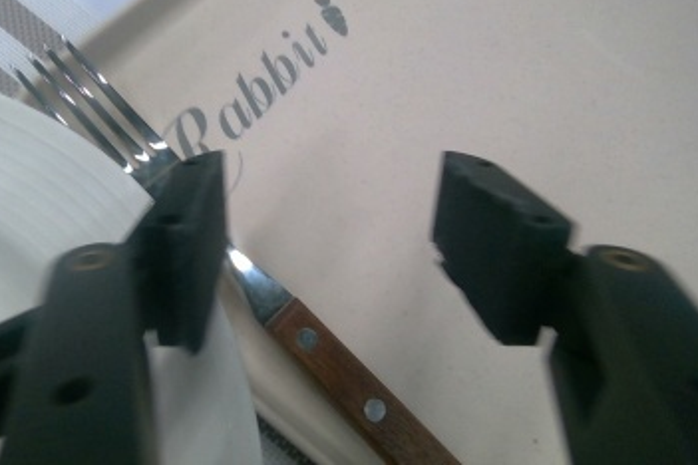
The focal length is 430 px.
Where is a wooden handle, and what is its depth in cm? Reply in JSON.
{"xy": [402, 440], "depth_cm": 11.7}
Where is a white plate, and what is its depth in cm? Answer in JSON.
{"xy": [4, 191], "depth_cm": 10.7}
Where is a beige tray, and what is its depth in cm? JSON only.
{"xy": [553, 82], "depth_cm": 17.2}
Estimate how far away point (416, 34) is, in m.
0.170
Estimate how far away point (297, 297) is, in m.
0.137
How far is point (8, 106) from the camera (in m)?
0.109
